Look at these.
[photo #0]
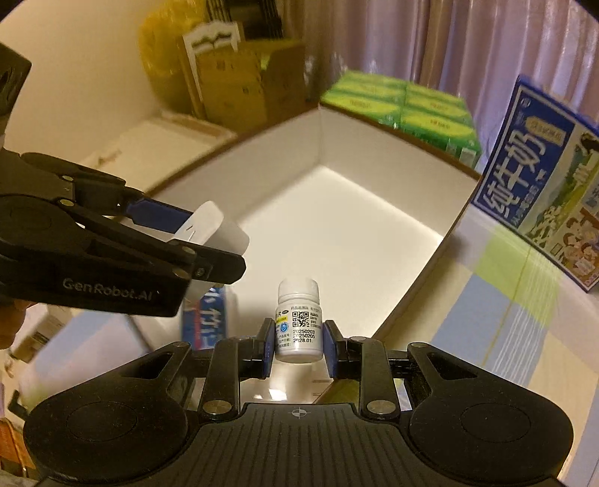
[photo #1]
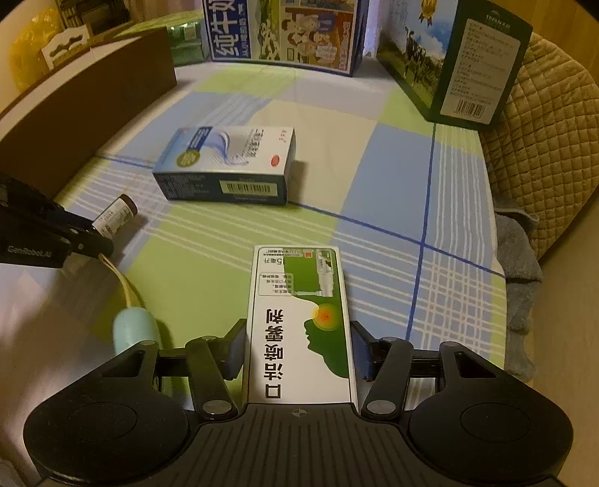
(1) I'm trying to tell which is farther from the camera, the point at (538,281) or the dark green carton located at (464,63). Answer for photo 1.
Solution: The point at (538,281)
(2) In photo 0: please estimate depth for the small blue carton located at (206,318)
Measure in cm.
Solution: Approx. 25.8 centimeters
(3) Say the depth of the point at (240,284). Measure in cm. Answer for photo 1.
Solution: Approx. 20.3 centimeters
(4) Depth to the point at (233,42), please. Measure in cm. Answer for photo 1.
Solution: Approx. 38.9 centimeters
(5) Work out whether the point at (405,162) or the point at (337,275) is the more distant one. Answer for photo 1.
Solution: The point at (405,162)
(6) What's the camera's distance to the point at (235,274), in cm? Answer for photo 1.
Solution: Approx. 20.8 centimeters
